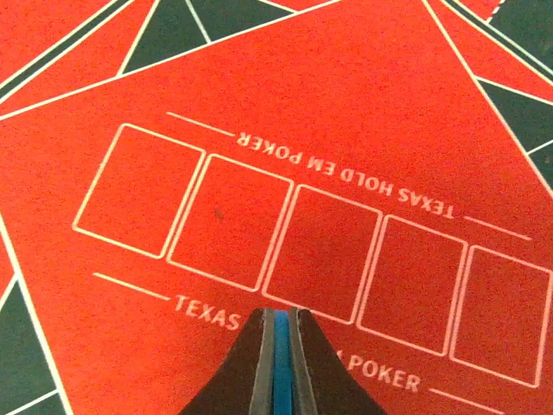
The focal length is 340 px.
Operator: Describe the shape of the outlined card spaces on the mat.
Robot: They are rectangles with slightly rounded corners.
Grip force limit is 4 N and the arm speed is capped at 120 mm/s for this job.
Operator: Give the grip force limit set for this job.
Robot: 4 N
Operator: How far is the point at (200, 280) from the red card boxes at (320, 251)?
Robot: roughly 4.6 centimetres
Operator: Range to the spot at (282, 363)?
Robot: roughly 8.1 centimetres
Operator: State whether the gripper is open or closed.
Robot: Closed, or nearly so
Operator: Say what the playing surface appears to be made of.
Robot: Felt or similar fabric
